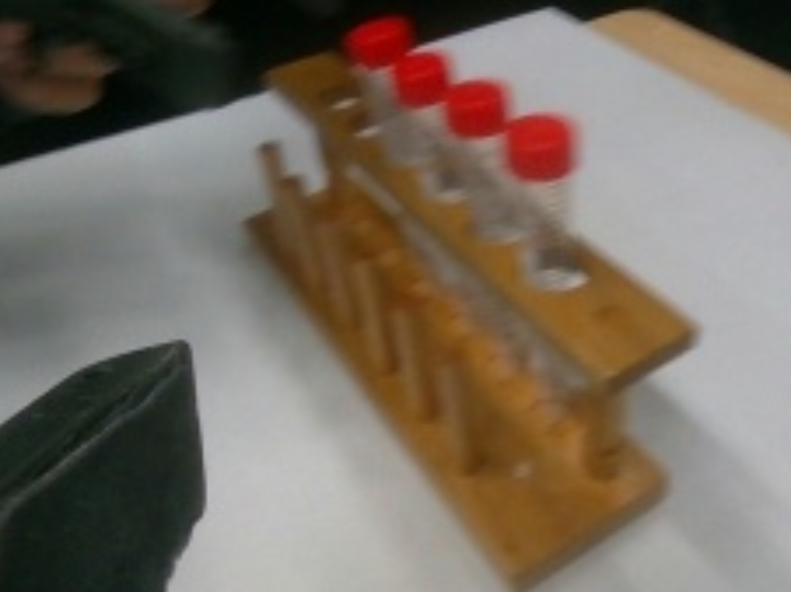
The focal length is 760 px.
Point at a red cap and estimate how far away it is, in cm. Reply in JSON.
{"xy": [540, 131], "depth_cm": 20.9}
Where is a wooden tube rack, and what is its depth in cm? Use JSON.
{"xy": [495, 362], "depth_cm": 30.8}
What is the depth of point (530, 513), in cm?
25.7
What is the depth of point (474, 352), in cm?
31.3
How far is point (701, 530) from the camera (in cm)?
26.7
